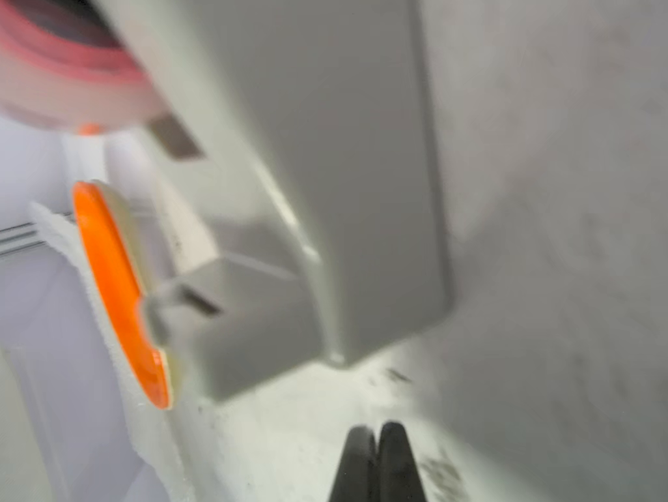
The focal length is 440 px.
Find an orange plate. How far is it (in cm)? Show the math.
Position in the image: (87, 193)
Edges: (80, 182), (163, 408)
Span in pixels = sqrt((163 - 80)^2 + (408 - 182)^2) = 241 px
True span ≈ 14.8 cm
Distance = focal length * true span / span in pixels = 440 * 14.8 / 241 = 27.0 cm
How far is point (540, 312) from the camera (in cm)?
6.7
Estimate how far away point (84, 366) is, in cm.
72.9
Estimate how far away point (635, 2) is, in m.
0.045
